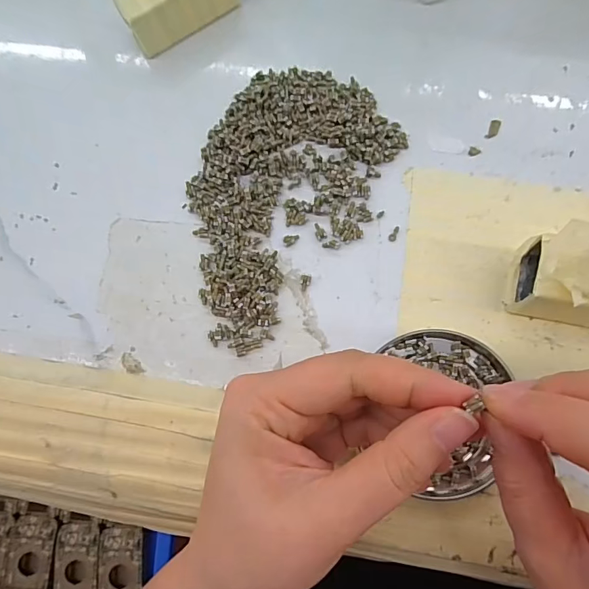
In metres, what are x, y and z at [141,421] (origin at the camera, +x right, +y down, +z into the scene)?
(-0.078, 0.066, 0.223)

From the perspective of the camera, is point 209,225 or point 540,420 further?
point 209,225

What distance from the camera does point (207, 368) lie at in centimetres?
23.2

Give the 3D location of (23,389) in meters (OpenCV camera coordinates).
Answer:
(-0.144, 0.052, 0.236)

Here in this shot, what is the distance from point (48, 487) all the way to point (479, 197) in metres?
0.273

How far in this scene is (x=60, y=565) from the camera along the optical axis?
46.5 centimetres

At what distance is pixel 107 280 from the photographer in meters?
0.254

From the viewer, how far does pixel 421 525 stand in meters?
0.198

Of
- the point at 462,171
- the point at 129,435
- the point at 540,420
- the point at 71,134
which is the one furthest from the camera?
the point at 71,134

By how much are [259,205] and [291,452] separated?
0.144 metres

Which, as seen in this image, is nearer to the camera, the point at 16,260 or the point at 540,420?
the point at 540,420

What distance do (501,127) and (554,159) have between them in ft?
0.107

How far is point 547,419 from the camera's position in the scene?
118 mm

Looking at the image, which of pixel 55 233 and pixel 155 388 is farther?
pixel 55 233

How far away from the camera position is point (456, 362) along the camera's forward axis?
0.214 metres

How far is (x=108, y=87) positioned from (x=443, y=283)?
0.739ft

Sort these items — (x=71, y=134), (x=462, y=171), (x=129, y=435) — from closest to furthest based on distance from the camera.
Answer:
(x=129, y=435), (x=462, y=171), (x=71, y=134)

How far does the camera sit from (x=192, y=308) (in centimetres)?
24.3

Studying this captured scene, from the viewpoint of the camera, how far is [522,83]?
0.257 meters

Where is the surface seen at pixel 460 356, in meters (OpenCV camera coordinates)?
(0.082, 0.031, 0.214)

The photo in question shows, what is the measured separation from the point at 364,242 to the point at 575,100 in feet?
0.451

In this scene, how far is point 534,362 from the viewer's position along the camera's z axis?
216mm

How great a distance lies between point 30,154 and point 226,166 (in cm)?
12.1
